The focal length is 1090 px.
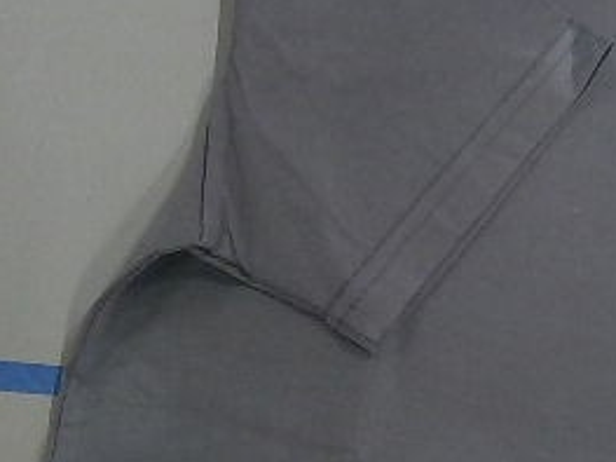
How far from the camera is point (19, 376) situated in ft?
1.229

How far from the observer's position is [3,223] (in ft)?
1.279

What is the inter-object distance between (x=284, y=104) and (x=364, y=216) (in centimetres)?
5.3

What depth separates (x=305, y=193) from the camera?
411mm

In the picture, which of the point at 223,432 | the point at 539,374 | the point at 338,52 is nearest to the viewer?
the point at 223,432

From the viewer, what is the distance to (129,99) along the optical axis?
41.3cm

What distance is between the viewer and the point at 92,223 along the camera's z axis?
1.297 ft

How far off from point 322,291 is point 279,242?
0.079 ft

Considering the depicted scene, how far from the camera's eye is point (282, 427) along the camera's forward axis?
382mm

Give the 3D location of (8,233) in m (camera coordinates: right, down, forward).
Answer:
(-0.103, 0.001, 0.389)

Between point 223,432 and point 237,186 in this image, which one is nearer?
point 223,432

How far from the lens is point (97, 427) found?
372 mm

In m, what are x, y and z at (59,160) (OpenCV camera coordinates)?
(-0.088, -0.025, 0.400)

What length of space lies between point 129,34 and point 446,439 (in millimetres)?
192

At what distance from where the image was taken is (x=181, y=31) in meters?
0.425

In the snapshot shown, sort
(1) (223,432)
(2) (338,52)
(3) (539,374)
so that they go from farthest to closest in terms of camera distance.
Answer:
1. (2) (338,52)
2. (3) (539,374)
3. (1) (223,432)

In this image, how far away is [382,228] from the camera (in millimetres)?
412

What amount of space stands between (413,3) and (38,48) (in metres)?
0.148

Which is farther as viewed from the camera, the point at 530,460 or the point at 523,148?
the point at 523,148

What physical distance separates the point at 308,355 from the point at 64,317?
0.279 feet

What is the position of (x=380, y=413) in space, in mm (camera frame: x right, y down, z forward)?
(26, 65, 389)

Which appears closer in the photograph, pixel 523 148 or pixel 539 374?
pixel 539 374

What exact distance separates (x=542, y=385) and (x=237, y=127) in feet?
0.492
